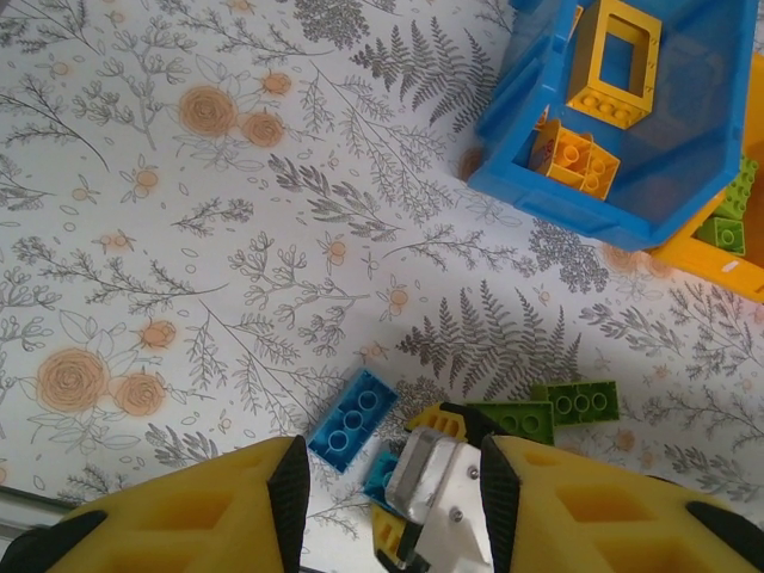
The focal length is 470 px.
Operator: Suppose a robot must pull the orange-yellow studded plastic brick located at (616,106), not push it, so it lines up with the image centre. Which side of the orange-yellow studded plastic brick located at (616,106) should the gripper hold, left or right?
Robot: left
Operator: Is a rightward sweep from the image centre the one that risks meeting the lime green studded brick located at (581,402)?
Robot: yes
Operator: Rotating the picture 90 degrees counterclockwise, which would sit farther left, the orange-yellow studded plastic brick located at (616,106) or the lime green studded brick located at (581,402)?
Robot: the orange-yellow studded plastic brick
